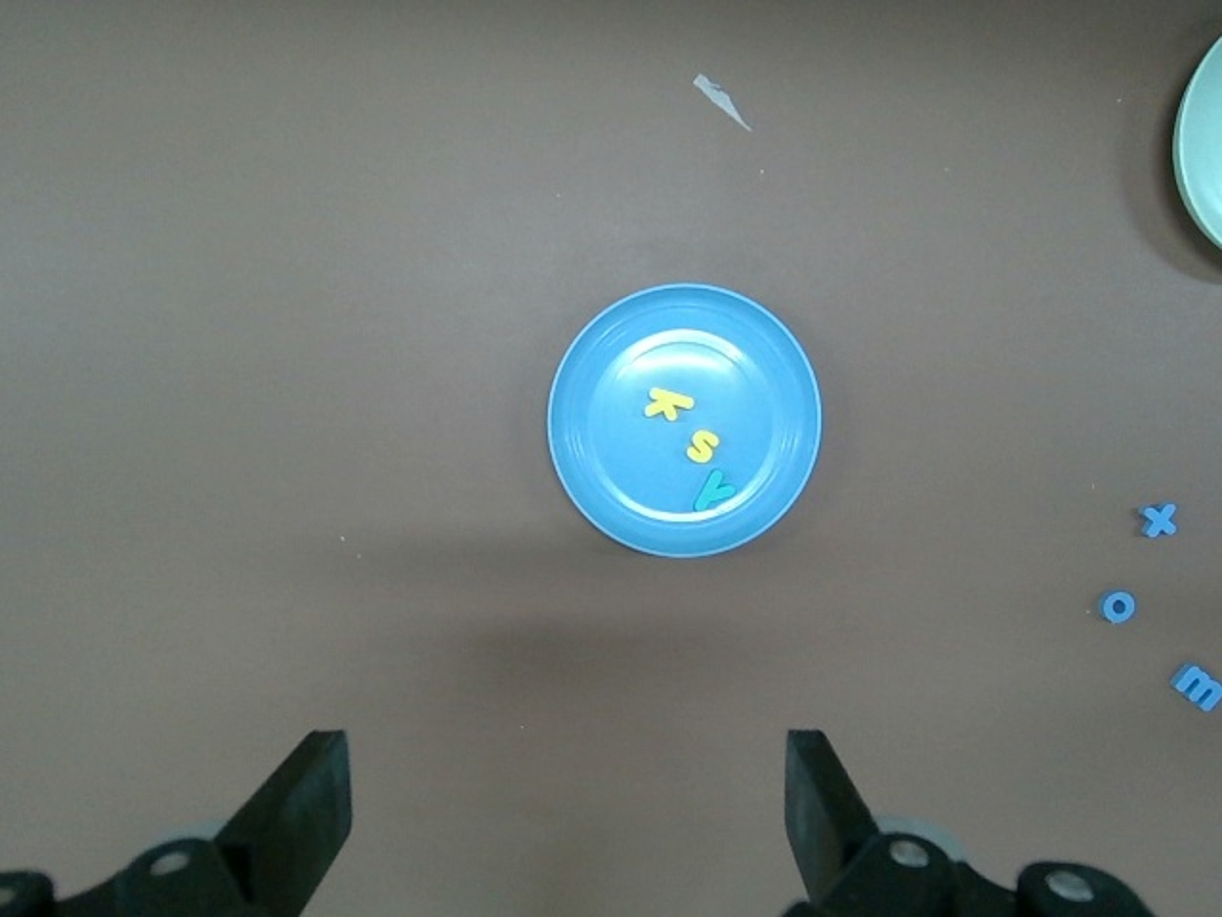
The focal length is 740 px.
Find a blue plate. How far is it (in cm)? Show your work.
Position in the image: (684, 415)
Opposite edges: (548, 421), (820, 421)
Apparent size = 820 - 548 = 272 px
True size ~ 19.6 cm
Distance from the camera = focal length * true size / apparent size = 740 * 19.6 / 272 = 53.3 cm
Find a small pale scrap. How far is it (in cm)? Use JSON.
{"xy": [718, 96], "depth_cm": 53.7}
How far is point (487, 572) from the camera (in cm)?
56.8
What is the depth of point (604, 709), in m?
0.581
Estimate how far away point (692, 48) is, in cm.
53.3
